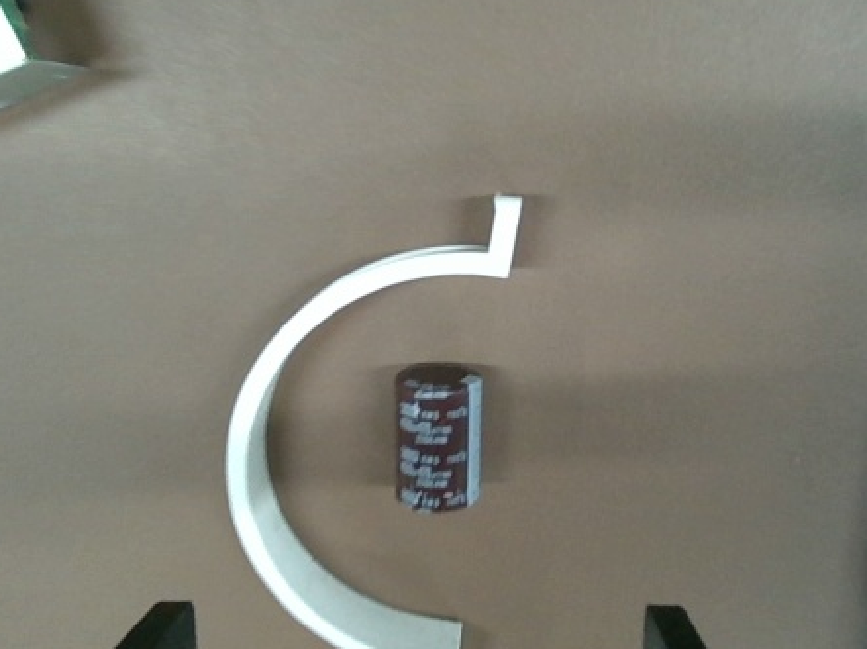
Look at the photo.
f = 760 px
<question>what depth is the dark brown electrolytic capacitor at
Use a full sentence.</question>
<answer>The dark brown electrolytic capacitor sits 10.1 inches from the camera.</answer>
<question>What's the real length of the dark brown electrolytic capacitor, longest dimension? Use a full sentence.</question>
<answer>Physically, the dark brown electrolytic capacitor is about 2.0 inches in length.</answer>
<question>0.5 inches of clearance, enough for the dark brown electrolytic capacitor? True or false?</question>
<answer>False.</answer>
